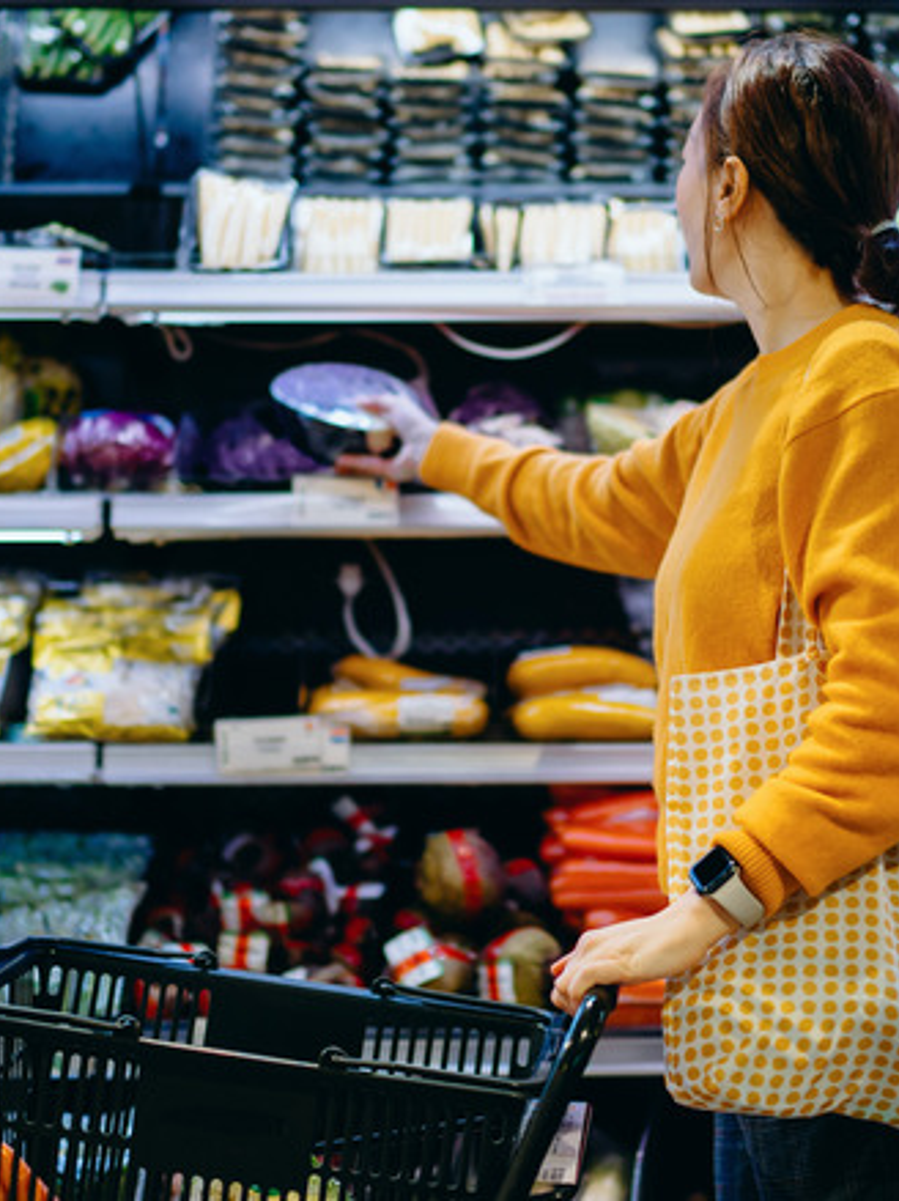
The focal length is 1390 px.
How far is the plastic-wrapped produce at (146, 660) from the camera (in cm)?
239.6
